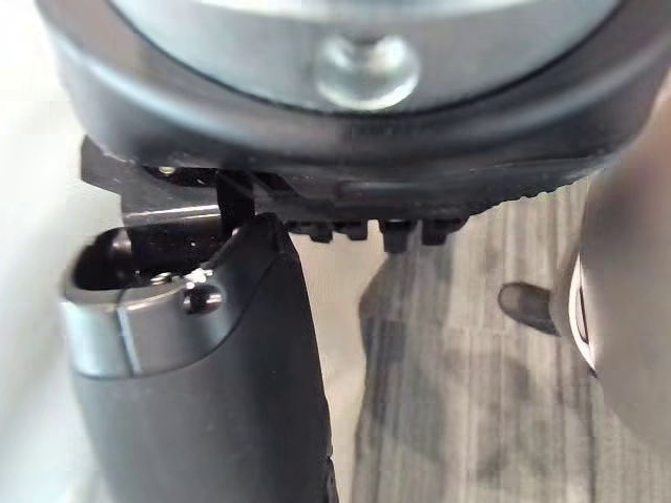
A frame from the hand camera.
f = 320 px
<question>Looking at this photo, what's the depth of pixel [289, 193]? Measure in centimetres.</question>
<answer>7.4</answer>
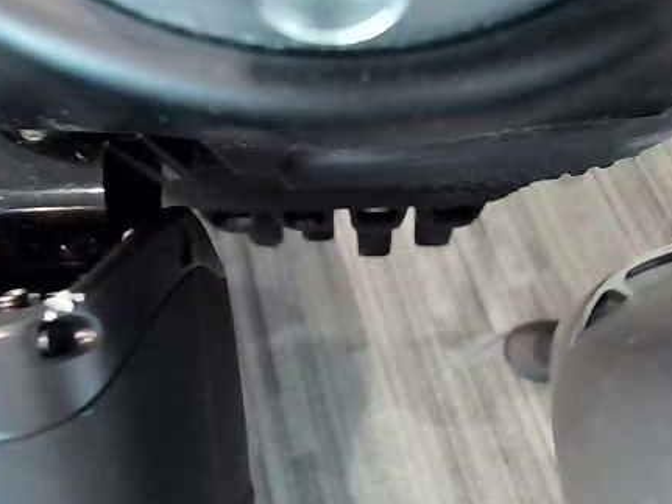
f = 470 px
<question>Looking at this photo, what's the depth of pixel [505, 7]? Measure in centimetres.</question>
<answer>5.3</answer>
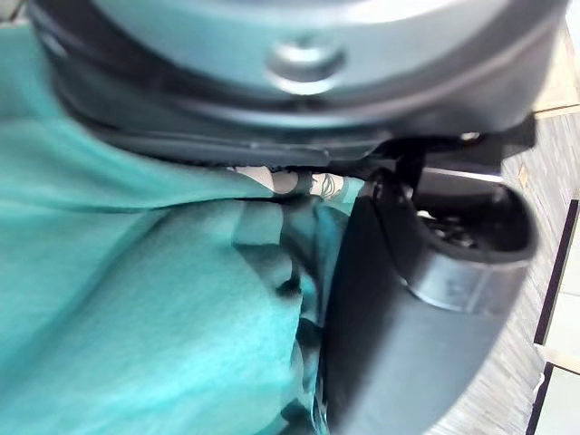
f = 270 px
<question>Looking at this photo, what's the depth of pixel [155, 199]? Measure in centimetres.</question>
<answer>6.4</answer>
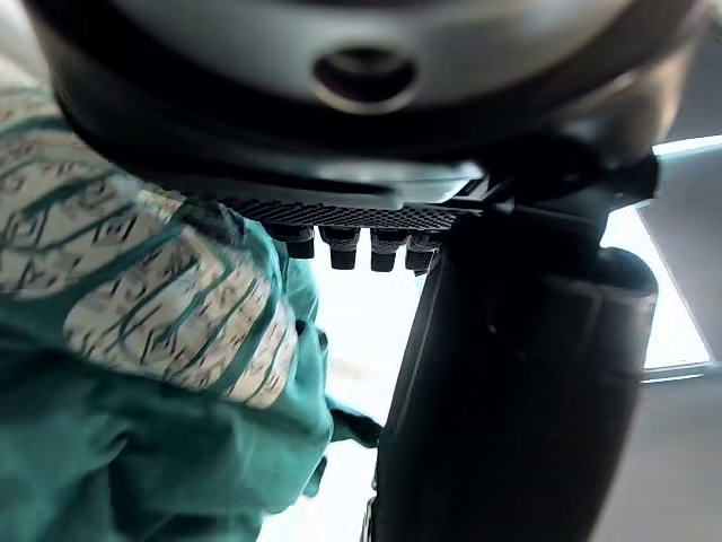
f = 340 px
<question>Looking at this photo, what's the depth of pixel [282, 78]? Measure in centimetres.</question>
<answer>4.3</answer>
